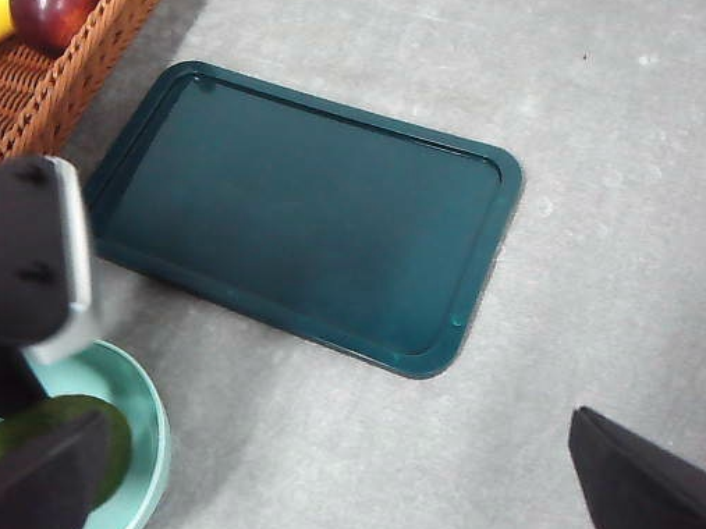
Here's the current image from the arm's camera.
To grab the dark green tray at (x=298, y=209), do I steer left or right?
left
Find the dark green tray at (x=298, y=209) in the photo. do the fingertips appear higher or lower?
lower
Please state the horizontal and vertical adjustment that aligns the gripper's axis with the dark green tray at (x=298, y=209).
left by 0.026 m / down by 0.035 m
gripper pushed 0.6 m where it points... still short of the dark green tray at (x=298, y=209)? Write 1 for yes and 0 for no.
0
